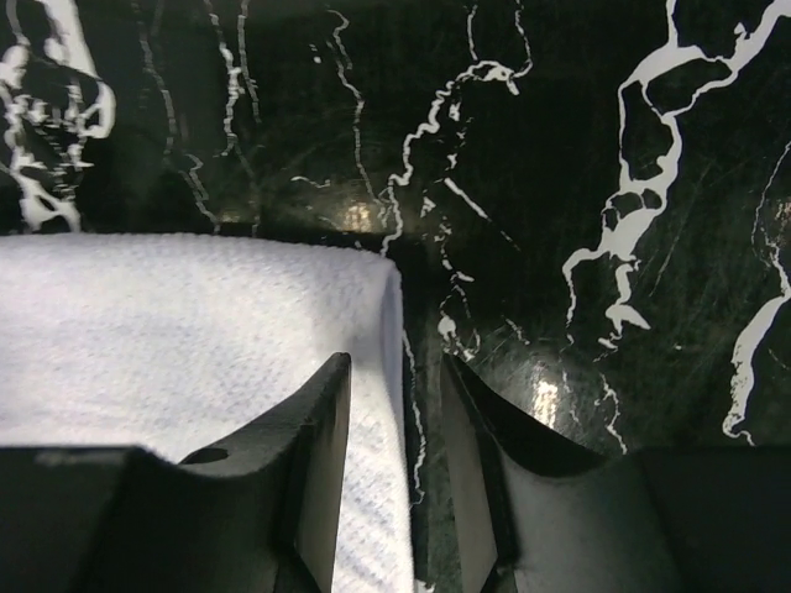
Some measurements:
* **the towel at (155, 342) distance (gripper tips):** 11 cm
